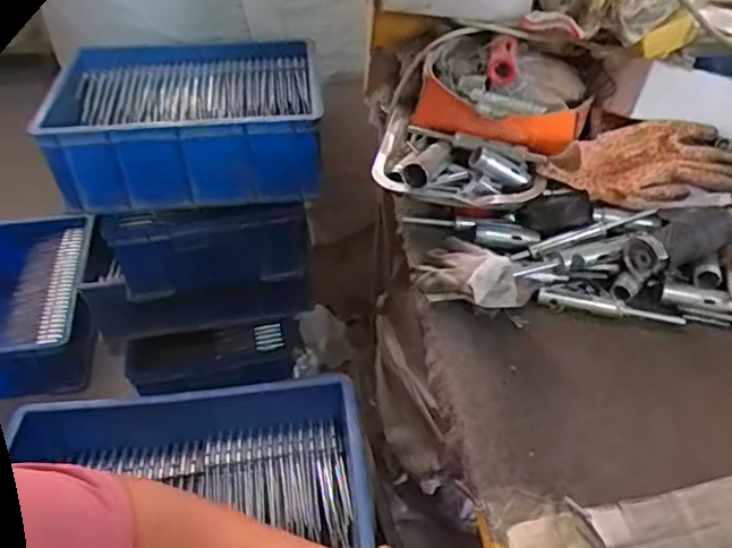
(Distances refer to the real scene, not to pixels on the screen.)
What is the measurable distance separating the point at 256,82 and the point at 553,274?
2.090ft

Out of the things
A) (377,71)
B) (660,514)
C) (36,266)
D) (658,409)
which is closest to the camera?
(660,514)

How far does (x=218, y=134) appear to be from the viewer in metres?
0.87

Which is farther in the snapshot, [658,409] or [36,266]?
[36,266]

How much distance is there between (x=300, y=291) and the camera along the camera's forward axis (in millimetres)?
1086

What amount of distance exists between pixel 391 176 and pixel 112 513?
0.43m

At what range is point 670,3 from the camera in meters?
0.65

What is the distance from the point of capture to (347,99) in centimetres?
134.8

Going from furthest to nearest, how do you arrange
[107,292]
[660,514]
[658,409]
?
[107,292], [658,409], [660,514]

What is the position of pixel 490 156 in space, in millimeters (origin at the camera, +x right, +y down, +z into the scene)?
(130, -123, 659)

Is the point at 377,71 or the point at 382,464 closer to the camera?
the point at 377,71

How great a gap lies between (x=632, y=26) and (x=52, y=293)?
113.4cm

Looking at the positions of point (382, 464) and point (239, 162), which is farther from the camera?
point (382, 464)

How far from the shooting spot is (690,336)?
1.972ft

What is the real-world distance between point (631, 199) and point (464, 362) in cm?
27.1

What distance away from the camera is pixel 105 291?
1.03 meters

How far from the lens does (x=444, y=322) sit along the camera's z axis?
600 mm

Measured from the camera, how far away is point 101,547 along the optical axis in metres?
0.37

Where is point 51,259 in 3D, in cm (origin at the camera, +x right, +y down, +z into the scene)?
(-66.0, -3.0, 132.3)

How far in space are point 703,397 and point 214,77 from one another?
857mm

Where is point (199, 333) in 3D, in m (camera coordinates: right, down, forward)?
(-0.308, 0.110, 1.171)

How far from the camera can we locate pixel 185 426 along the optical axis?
77.5 cm

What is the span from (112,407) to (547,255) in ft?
1.73
